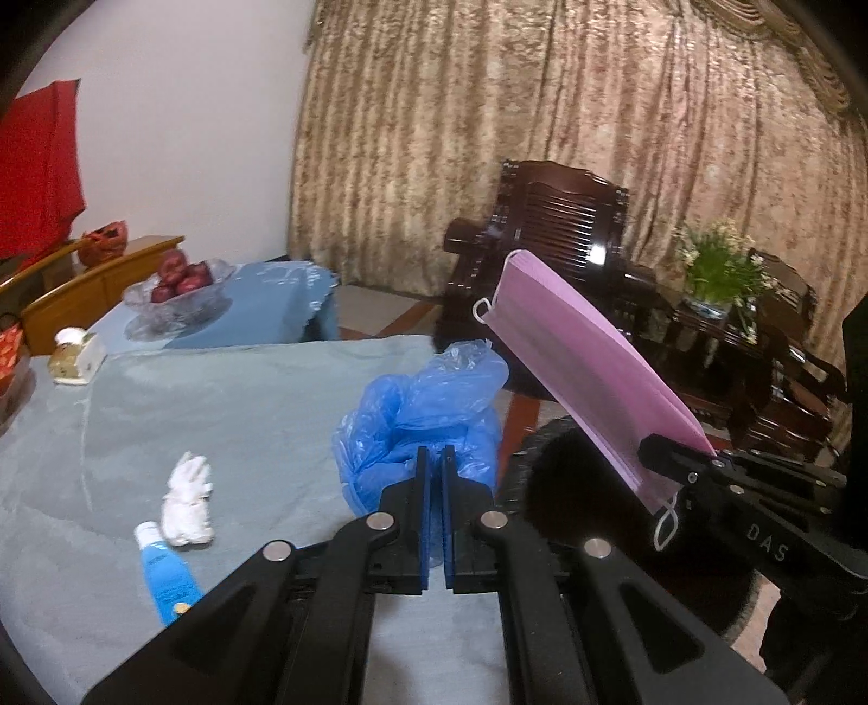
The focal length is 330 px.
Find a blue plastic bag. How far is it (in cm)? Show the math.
Pixel: (441, 407)
Opposite edges: (332, 444), (495, 412)
Apparent span = sqrt((495 - 332)^2 + (444 - 412)^2) = 166 px
Physical span: about 7.8 cm
Distance = focal length * physical span / apparent span = 330 * 7.8 / 166 = 15.5 cm
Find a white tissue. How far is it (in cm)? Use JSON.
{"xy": [185, 522], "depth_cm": 19.1}
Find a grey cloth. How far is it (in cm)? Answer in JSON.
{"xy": [435, 640], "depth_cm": 17.9}
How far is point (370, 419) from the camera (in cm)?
14.7
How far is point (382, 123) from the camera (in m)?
1.686
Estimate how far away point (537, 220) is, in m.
1.546
